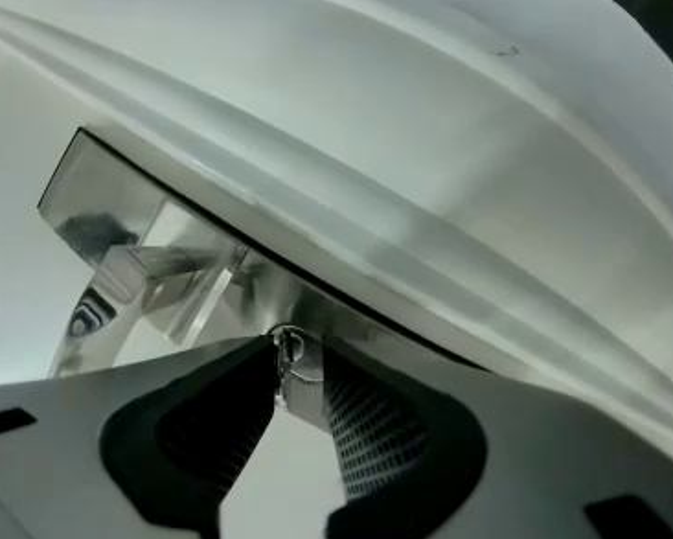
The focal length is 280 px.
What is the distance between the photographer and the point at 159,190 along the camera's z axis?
0.421 feet

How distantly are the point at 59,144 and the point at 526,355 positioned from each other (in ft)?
1.050

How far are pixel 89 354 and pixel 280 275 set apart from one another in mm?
89

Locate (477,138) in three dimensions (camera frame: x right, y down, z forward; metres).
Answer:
(0.059, -0.050, 0.101)

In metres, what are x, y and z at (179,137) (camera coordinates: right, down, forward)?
(-0.074, -0.060, 0.107)

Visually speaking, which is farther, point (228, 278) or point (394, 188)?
point (228, 278)

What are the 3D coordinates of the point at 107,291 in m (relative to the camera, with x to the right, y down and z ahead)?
(-0.078, 0.012, 0.079)

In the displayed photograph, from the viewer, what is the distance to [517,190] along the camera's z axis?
106mm

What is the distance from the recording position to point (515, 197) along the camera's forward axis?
0.352 ft

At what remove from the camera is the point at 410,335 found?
0.481 ft

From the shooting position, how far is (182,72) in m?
0.099

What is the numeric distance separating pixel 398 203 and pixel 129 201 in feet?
0.472

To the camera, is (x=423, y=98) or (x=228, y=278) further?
(x=228, y=278)

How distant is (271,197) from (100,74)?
132 millimetres

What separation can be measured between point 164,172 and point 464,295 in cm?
16.9

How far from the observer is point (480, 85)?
9.4 centimetres

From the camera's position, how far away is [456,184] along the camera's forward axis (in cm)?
10.8

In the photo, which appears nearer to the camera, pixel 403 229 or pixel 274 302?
pixel 403 229

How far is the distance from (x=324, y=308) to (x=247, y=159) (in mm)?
79

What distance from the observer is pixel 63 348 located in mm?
74

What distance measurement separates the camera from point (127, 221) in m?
0.129
